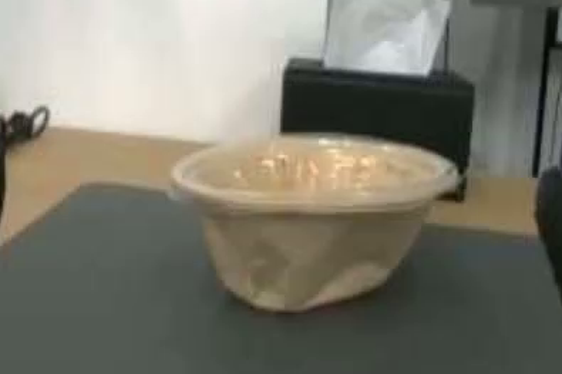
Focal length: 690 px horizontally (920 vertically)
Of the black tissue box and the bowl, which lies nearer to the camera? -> The bowl is nearer.
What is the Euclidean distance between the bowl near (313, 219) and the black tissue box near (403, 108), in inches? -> Close to 13.4 in.
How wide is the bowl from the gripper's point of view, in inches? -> Around 5.7 in, I'd say.
